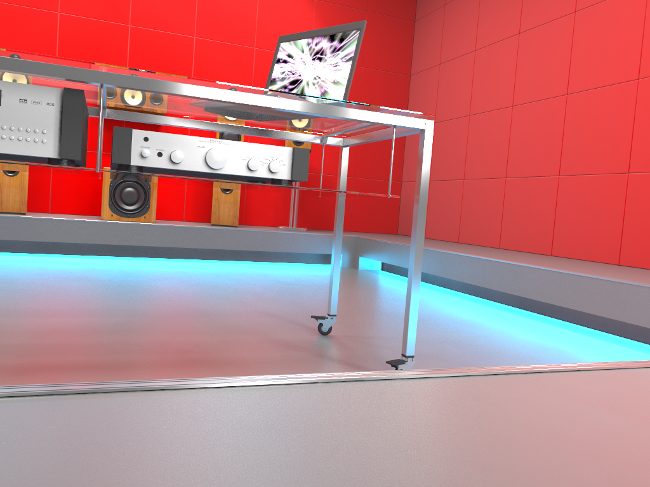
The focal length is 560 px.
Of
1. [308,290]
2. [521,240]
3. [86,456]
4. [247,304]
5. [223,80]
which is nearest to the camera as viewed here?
[86,456]

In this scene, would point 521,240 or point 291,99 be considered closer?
point 291,99

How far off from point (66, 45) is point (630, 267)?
13.4 feet

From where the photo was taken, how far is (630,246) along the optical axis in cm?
300

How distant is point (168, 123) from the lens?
168 cm

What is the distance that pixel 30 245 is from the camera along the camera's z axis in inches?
147

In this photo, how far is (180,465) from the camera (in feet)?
1.26

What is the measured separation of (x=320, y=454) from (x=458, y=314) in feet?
7.43

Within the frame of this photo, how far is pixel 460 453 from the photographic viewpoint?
0.44 m

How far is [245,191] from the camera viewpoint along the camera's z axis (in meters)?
4.81

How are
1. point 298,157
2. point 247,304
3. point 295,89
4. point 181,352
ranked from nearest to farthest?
point 298,157 < point 181,352 < point 295,89 < point 247,304

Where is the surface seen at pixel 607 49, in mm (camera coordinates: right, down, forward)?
(1604, -1103, 3201)

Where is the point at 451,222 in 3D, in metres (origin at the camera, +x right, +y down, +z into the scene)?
(1.02, -0.17, 4.56)

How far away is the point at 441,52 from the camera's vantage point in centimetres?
481

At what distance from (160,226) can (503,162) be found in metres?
2.43

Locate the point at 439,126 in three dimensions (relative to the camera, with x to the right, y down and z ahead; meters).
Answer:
(0.97, -1.00, 4.79)

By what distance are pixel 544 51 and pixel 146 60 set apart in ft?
9.67

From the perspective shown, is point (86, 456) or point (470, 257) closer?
point (86, 456)

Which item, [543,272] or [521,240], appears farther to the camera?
[521,240]

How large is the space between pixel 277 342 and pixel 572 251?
2279mm

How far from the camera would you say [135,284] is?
9.04ft

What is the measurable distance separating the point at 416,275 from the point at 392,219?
3952mm

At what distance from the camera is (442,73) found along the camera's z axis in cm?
478
